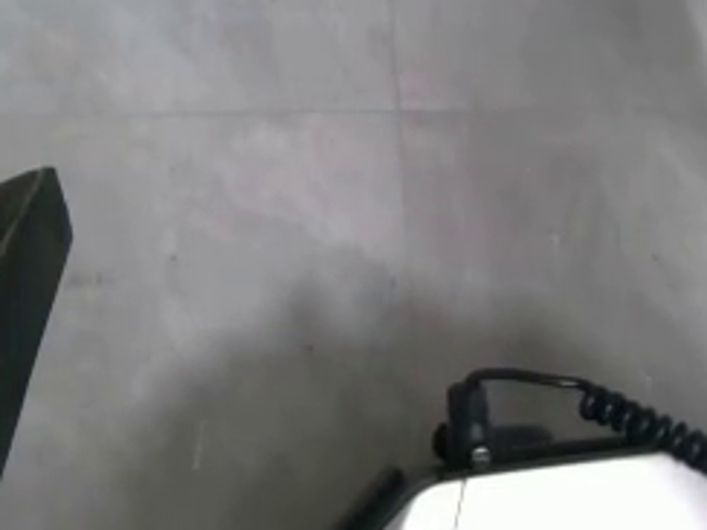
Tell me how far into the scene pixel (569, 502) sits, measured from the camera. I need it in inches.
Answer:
19.9
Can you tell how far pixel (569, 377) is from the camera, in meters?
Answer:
0.766
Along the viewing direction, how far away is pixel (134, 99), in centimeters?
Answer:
72.8
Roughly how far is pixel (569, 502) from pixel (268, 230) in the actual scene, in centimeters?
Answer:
33.1
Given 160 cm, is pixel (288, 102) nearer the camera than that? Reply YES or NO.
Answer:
YES
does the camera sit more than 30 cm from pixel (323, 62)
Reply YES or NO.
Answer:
YES
